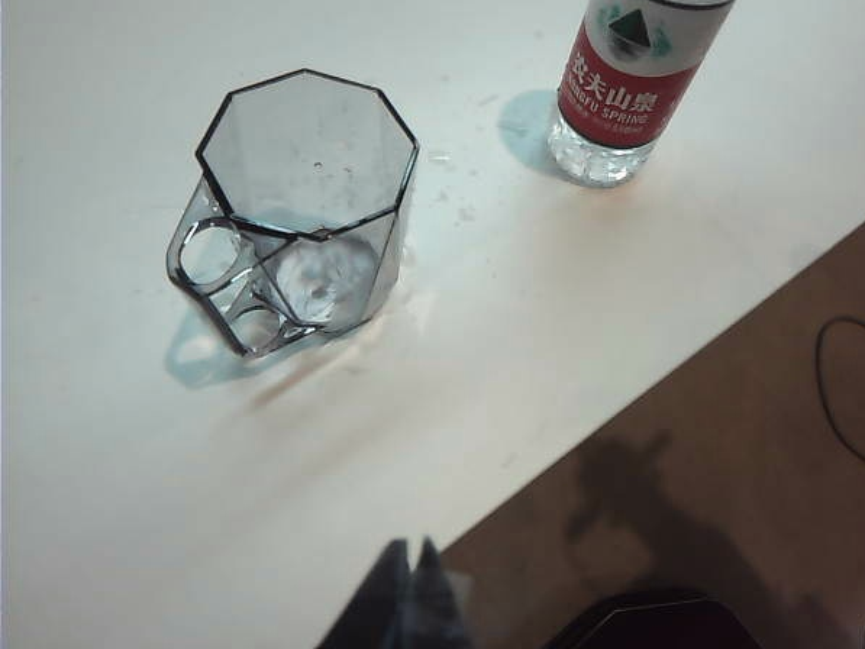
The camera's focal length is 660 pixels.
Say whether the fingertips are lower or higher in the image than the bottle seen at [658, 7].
lower
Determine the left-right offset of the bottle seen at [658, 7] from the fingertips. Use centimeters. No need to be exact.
9 centimeters right
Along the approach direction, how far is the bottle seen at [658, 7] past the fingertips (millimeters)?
246 millimeters
